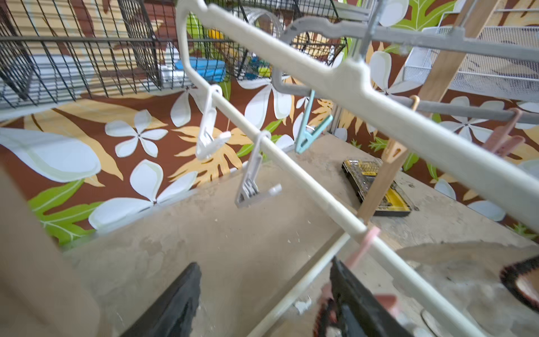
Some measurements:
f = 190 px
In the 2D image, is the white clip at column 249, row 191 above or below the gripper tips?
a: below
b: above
b: above
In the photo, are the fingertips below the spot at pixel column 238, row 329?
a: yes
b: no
b: no
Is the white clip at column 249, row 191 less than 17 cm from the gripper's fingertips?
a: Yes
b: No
a: Yes
